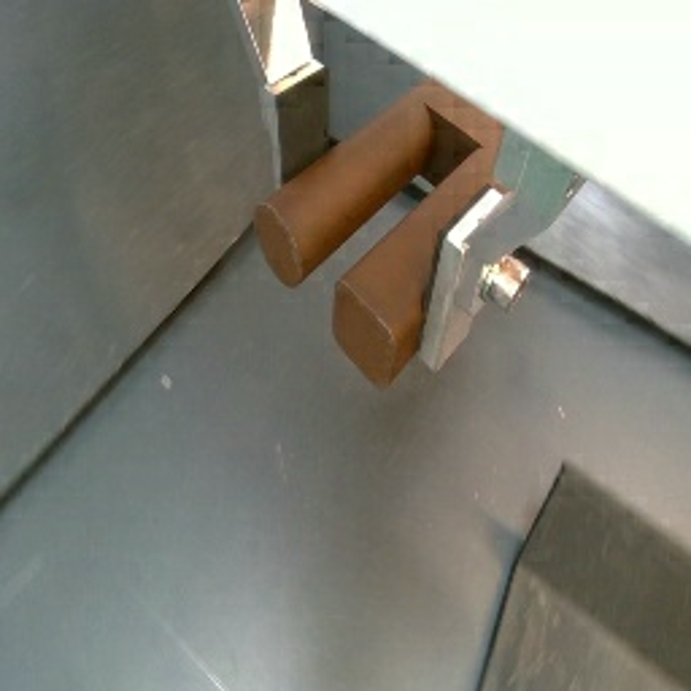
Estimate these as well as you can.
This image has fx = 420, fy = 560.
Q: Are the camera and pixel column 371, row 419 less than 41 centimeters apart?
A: yes
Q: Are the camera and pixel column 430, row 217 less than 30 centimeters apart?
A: yes
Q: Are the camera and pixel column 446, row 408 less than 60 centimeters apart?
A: yes
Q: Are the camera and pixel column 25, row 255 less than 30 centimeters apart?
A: yes
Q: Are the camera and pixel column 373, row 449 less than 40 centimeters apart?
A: yes
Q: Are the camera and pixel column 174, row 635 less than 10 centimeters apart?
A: no
